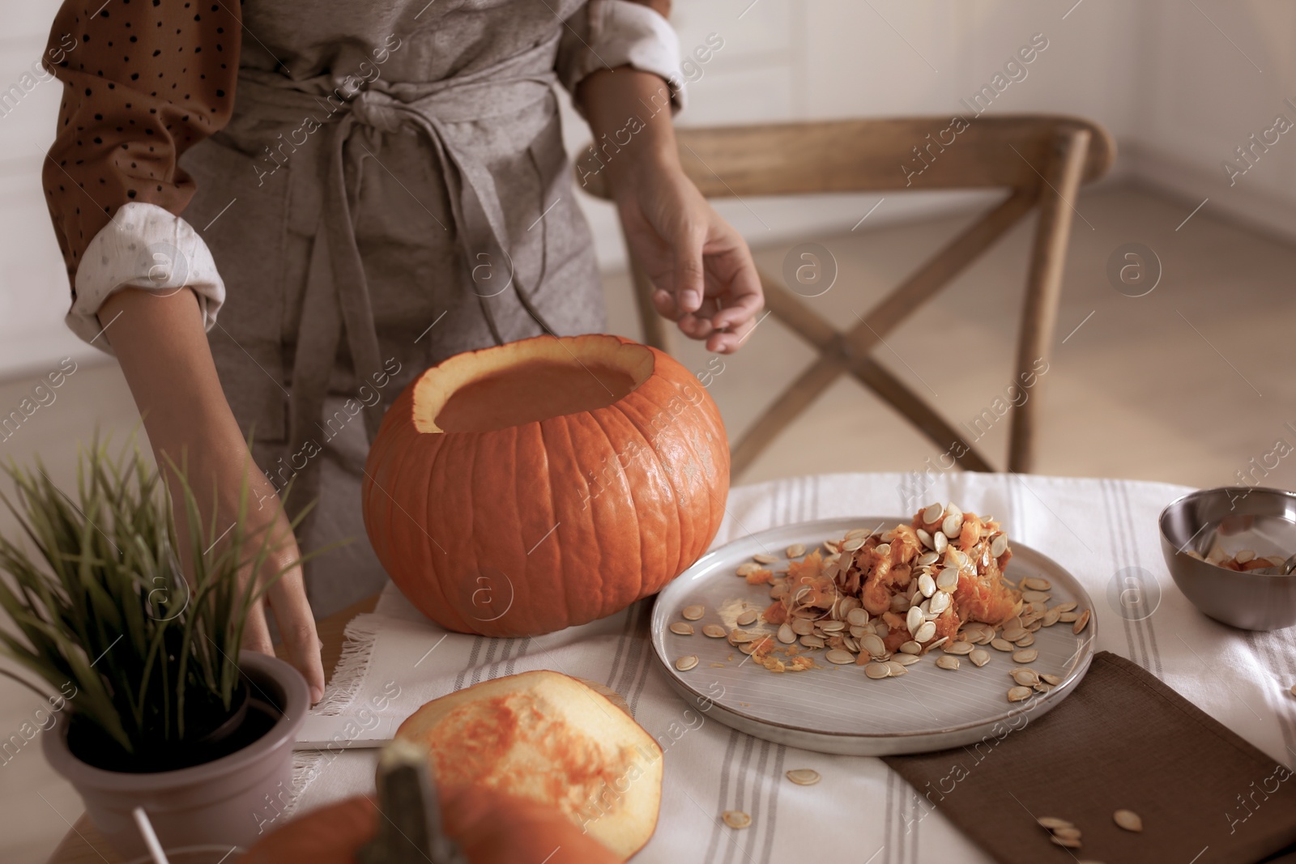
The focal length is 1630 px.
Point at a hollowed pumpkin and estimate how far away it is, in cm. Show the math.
Position in the image: (544, 483)
Edges: (368, 530), (723, 434)
Apparent span = √((723 − 368)² + (530 − 434)²) = 368 px
Physical span ≈ 24.7 cm
Depth = focal length × physical span ÷ apparent span = 1630 × 24.7 ÷ 368 = 109.4 cm
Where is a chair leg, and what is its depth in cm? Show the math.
Position in the image: (1045, 283)
Edges: (1016, 469), (1073, 129)
Apparent span = √((1073 − 1016)² + (469 − 129)²) = 345 px
Physical span ≈ 31.8 cm
Depth = focal length × physical span ÷ apparent span = 1630 × 31.8 ÷ 345 = 150.2 cm
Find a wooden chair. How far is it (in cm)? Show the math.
Position in the image: (880, 166)
Edges: (632, 263), (1071, 216)
Apparent span = √((1071 − 632)² + (263 − 216)²) = 442 px
Physical span ≈ 41.9 cm
Depth = focal length × physical span ÷ apparent span = 1630 × 41.9 ÷ 442 = 154.5 cm
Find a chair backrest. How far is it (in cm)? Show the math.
Position in the image: (872, 155)
Edges: (577, 170), (1114, 146)
Apparent span = √((1114 − 577)² + (170 − 146)²) = 538 px
Physical span ≈ 50.9 cm
Depth = focal length × physical span ÷ apparent span = 1630 × 50.9 ÷ 538 = 154.2 cm
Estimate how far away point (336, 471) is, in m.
1.368
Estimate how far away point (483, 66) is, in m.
1.277
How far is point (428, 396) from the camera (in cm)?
113.1
